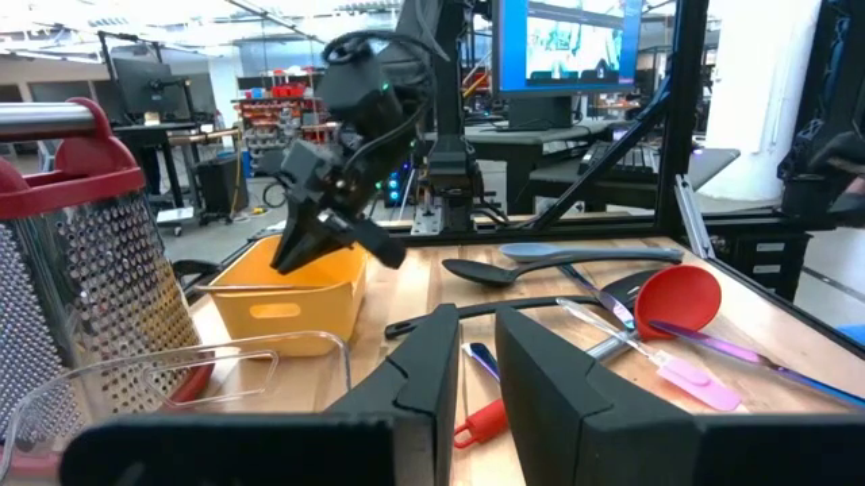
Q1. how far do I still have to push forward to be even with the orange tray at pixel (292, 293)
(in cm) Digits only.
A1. 26.9

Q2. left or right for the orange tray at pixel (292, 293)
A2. left

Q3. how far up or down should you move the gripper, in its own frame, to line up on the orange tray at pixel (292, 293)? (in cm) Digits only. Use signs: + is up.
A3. -12.4

